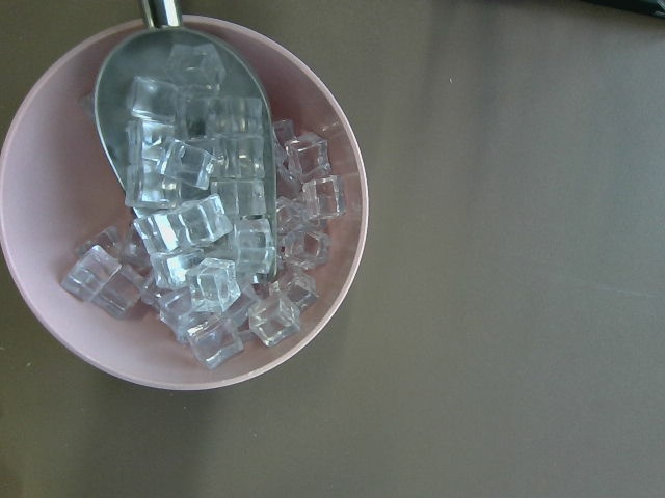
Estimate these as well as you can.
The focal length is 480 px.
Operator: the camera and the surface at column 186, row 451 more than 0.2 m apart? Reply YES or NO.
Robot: YES.
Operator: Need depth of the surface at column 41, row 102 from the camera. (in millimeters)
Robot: 258 mm.
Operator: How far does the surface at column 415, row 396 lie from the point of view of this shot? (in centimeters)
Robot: 36.0 cm.
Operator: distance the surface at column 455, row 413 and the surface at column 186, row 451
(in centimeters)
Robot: 20.6 cm.
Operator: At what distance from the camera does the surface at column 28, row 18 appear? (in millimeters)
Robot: 345 mm.
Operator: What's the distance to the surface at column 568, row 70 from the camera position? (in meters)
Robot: 0.343 m.
